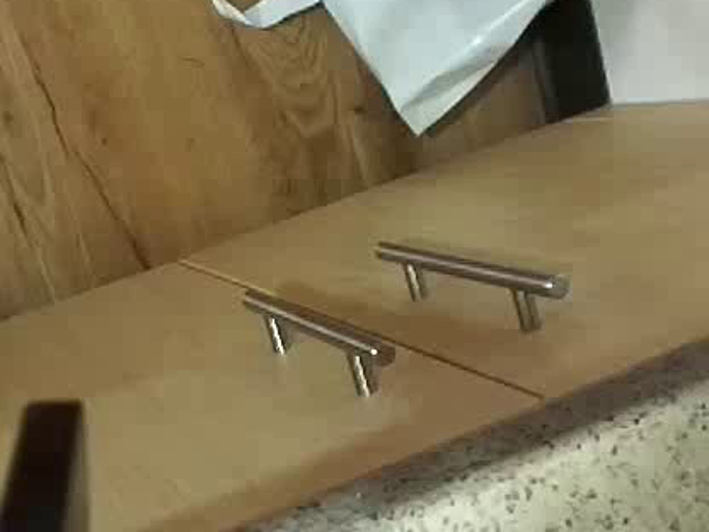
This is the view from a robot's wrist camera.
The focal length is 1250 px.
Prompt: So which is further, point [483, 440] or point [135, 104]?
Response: I think point [135, 104].

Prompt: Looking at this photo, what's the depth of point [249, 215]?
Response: Around 4.1 ft.

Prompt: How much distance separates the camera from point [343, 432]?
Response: Maybe 1.8 ft.

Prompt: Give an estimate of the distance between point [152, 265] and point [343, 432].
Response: Straight line: 2.3 ft.

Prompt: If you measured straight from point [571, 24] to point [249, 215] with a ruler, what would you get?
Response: It's about 1.2 ft.

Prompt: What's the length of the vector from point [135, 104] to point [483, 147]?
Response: I'd say 1.2 ft.

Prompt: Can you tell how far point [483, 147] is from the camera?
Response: Around 4.4 ft.

